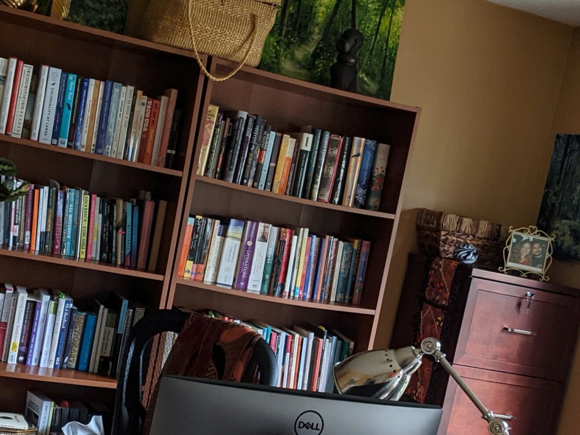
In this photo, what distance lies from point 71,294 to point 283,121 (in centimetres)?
110

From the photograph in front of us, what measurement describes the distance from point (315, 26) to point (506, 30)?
35.4 inches

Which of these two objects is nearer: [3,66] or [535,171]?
[3,66]

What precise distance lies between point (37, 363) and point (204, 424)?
6.42 feet

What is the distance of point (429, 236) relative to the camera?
12.5 feet

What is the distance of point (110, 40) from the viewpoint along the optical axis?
3372 millimetres

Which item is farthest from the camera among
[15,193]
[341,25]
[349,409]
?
[341,25]

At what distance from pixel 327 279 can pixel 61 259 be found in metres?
1.06

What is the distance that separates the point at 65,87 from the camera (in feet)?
10.9

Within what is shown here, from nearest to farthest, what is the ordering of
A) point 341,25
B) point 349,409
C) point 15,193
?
1. point 349,409
2. point 15,193
3. point 341,25

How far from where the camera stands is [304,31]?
3.75 meters

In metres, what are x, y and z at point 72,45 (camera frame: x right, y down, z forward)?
(-0.81, -0.64, 3.47)

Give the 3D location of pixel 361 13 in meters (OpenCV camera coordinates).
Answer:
(0.29, -0.84, 3.84)

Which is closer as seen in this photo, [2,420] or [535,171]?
[2,420]

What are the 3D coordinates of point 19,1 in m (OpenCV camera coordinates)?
(-0.94, -0.74, 3.20)

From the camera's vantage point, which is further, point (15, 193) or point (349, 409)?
point (15, 193)

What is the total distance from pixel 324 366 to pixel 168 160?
3.37ft

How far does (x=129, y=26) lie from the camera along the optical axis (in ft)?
11.6

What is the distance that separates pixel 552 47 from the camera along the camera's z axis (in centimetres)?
416

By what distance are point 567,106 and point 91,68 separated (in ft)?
6.79

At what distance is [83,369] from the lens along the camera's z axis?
3.41 m

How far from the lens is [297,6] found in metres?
3.74

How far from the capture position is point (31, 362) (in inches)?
131
